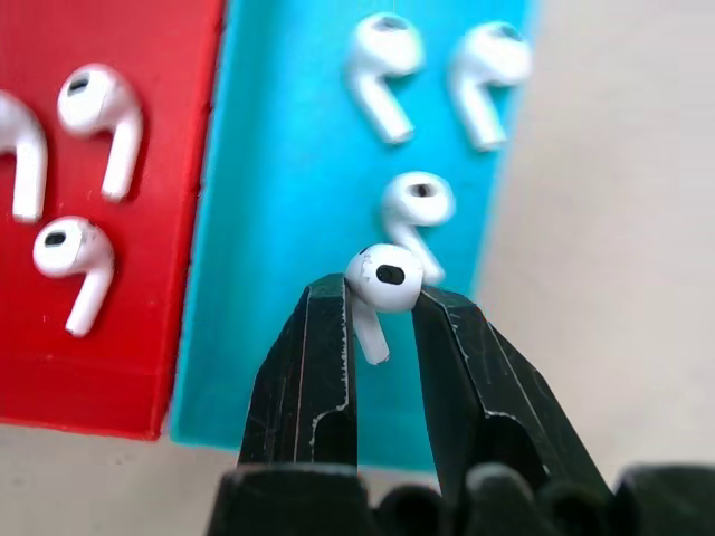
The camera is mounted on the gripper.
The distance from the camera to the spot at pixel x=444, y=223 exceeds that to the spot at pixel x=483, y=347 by 5.3 centimetres.
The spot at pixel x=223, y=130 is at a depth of 10.1 centimetres.
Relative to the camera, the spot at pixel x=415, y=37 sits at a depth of 11.8 centimetres.
